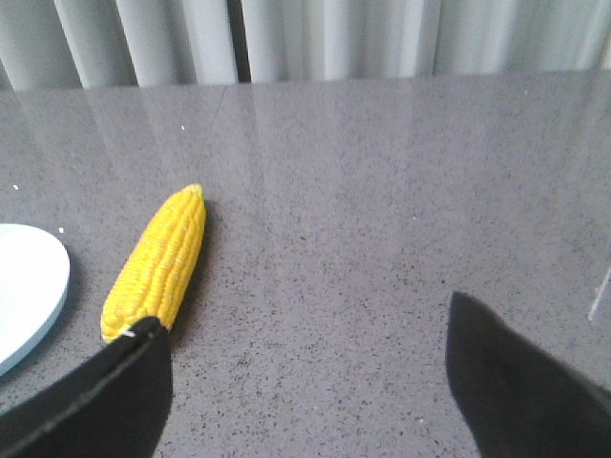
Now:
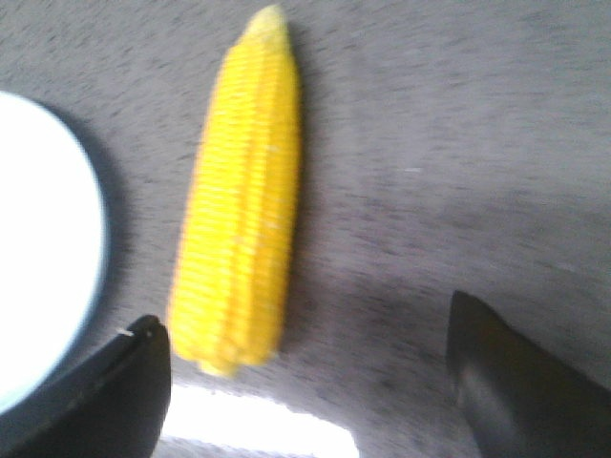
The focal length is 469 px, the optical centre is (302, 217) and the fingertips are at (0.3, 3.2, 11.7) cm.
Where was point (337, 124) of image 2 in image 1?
[228, 240]
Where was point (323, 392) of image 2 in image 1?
[197, 372]
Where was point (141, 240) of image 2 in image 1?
[88, 303]
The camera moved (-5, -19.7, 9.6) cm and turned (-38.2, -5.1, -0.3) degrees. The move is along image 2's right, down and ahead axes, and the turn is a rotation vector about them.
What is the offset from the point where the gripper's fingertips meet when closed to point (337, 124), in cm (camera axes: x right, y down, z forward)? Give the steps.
Same point in image 1: (228, 240)
Lens distortion: small
Without the rotation = (228, 240) rotated by (38.2, 5.1, 0.3) degrees = (261, -115)
Parallax in y = -115 − 124 = -239 px
Pixels from centre = -115 − 217 = -332 px
Depth = (focal length × move down − pixels from centre × move ahead) ÷ parallax = (469 × (-19.7) − (-332) × 9.6) ÷ (-239) = (-9239.3 − (-3187.2)) ÷ (-239) = -6052.1 ÷ (-239) = 25.3 cm
Right of the camera = (x − centre x) × depth ÷ focal length = (337 − 302) × 25.3 ÷ 469 = 1.9 cm
Down from the camera = (y − centre y) × depth ÷ focal length = (124 − 217) × 25.3 ÷ 469 = -5.0 cm
Offset = (right, down, depth) − fingertips = (1.9, -5.0, 25.3) − (0.3, 3.2, 11.7) = (1.6, -8.2, 13.6) cm
If I closed now, would that point be between the fingertips? no
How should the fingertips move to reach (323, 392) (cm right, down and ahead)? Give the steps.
Same point in image 1: (197, 372)
Lens distortion: small
Without the rotation = (197, 372) rotated by (38.2, 5.1, 0.3) degrees = (241, 47)
Parallax in y = 47 − 392 = -345 px
Pixels from centre = 47 − 217 = -170 px
Depth = (focal length × move down − pixels from centre × move ahead) ÷ parallax = (469 × (-19.7) − (-170) × 9.6) ÷ (-345) = (-9239.3 − (-1632)) ÷ (-345) = -7607.3 ÷ (-345) = 22.1 cm
Right of the camera = (x − centre x) × depth ÷ focal length = (323 − 302) × 22.1 ÷ 469 = 1.0 cm
Down from the camera = (y − centre y) × depth ÷ focal length = (392 − 217) × 22.1 ÷ 469 = 8.2 cm
Offset = (right, down, depth) − fingertips = (1.0, 8.2, 22.1) − (0.3, 3.2, 11.7) = (0.7, 5.0, 10.4) cm
If I closed now, would that point be between the fingertips? no
